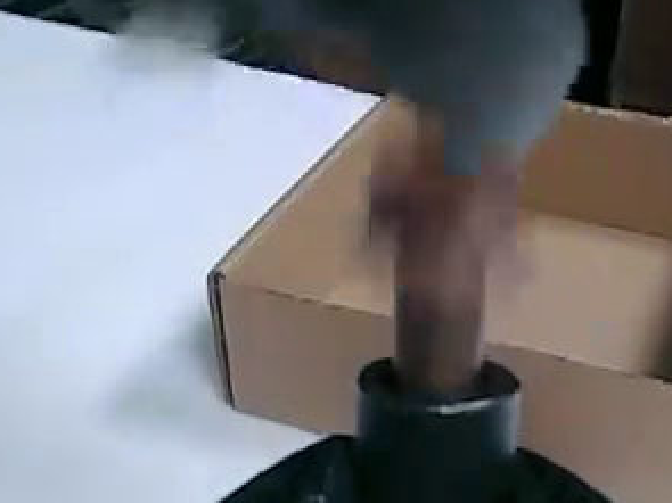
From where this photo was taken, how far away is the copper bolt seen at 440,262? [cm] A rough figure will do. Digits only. 12
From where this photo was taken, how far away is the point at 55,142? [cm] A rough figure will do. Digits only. 51
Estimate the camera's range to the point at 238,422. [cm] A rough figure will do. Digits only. 33
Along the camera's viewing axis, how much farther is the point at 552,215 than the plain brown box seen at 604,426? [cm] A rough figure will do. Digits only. 15
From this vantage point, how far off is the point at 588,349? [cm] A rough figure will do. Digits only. 35
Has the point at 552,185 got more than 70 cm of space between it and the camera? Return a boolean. false
